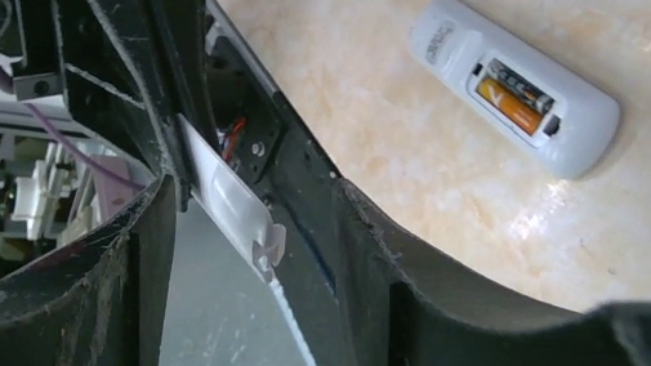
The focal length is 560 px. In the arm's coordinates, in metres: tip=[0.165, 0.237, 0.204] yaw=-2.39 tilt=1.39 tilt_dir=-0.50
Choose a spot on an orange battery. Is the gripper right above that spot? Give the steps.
Orange battery: pixel (496, 94)
Going straight down, the gripper lands at: (639, 233)
Offset right in the picture ≈ -0.044 m
Offset up in the picture ≈ 0.076 m
Picture right, in the arm's axes = (cos(yaw), sin(yaw)) = (cos(-2.39), sin(-2.39)) = (-0.731, -0.683)
Picture up, in the arm's axes = (-sin(yaw), cos(yaw)) = (0.683, -0.731)
Move = offset right × picture right + offset up × picture up = -0.044 × (-0.731, -0.683) + 0.076 × (0.683, -0.731) = (0.084, -0.026) m
Goal = tip + move = (0.165, 0.237) + (0.084, -0.026) = (0.249, 0.211) m
Distance to move = √(0.084² + (-0.026)²) = 0.088 m
Lined up (within 0.02 m)? 0.088 ≥ 0.02, so no
